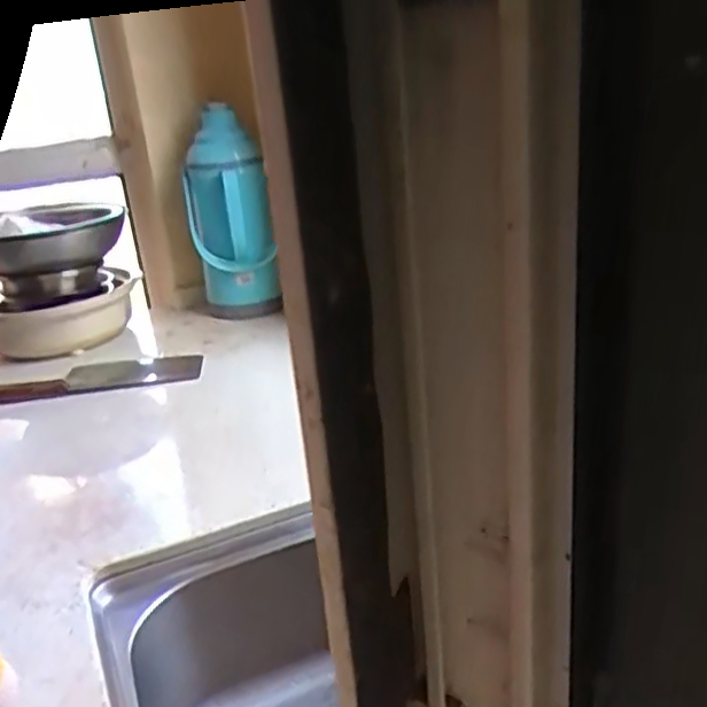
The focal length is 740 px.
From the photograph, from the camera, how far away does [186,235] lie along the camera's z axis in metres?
1.417

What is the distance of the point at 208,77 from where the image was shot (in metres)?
1.323

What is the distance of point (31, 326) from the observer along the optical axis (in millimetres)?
1335

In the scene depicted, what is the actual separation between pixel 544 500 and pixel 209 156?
4.316 ft

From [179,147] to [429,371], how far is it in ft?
4.477

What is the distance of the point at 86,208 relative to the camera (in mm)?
1458

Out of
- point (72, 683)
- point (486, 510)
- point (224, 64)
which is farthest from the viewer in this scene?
point (224, 64)

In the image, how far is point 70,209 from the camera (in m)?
1.440

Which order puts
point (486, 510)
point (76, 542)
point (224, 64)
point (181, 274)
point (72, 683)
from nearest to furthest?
point (486, 510) → point (72, 683) → point (76, 542) → point (224, 64) → point (181, 274)

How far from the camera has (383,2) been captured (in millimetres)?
102

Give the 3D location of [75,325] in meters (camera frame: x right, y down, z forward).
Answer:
(-0.506, -0.051, 1.347)

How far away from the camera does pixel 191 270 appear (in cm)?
145.1

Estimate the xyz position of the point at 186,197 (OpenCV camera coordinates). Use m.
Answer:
(-0.312, -0.291, 1.386)

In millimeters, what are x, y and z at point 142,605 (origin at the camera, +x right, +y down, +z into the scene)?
(-210, 251, 738)

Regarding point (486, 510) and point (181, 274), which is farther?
point (181, 274)

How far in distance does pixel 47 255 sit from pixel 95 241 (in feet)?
0.361

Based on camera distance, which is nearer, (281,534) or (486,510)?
(486,510)

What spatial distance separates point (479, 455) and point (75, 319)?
1335mm

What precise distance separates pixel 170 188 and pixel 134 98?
0.579 ft

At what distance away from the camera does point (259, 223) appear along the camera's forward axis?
129.7cm

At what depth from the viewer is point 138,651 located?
0.710m

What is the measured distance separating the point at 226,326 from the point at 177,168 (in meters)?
0.312

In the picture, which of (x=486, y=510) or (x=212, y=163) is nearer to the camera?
(x=486, y=510)
